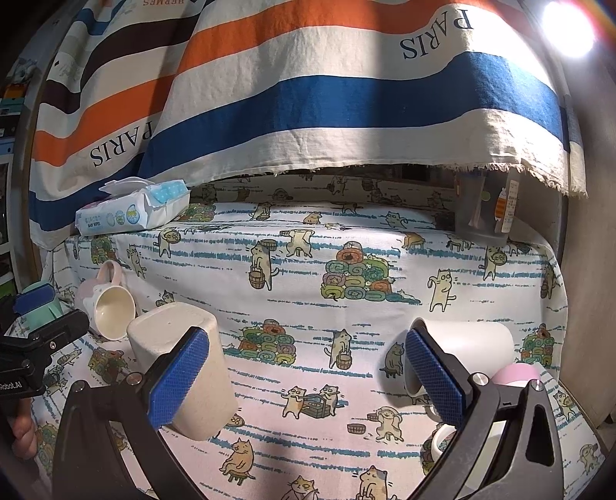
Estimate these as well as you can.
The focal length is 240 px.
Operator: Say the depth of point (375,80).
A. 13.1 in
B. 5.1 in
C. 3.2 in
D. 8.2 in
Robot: D
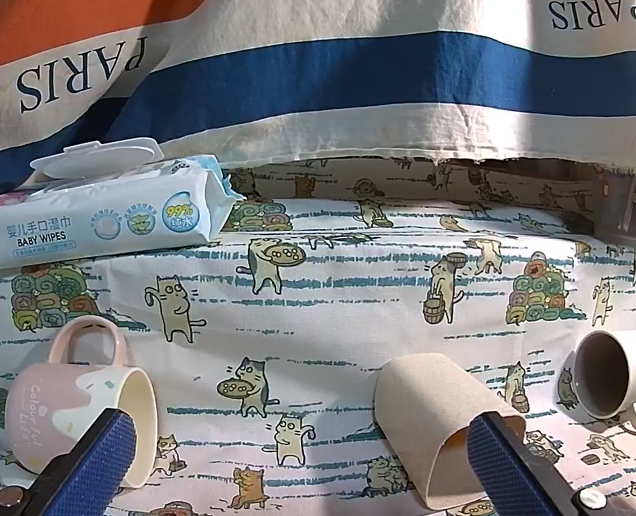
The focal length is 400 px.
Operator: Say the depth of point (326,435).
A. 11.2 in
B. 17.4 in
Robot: A
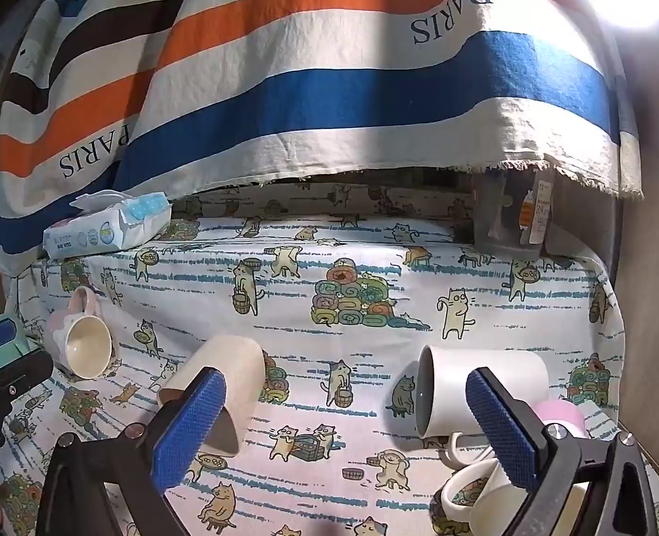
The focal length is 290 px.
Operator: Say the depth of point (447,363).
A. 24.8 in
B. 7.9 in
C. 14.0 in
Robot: B
